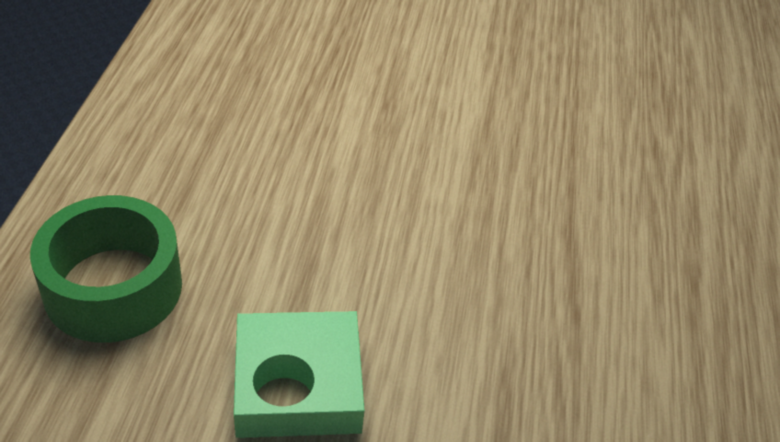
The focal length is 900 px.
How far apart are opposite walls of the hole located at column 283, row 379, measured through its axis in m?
0.04 m

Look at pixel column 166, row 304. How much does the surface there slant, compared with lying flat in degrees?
90 deg

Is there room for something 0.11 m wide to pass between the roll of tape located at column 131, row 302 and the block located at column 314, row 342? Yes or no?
no

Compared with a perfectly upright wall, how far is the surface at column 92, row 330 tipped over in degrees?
0 deg

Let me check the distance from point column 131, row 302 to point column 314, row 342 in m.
0.13 m

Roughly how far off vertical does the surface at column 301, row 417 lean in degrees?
1 deg

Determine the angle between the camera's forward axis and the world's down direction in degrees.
44 deg

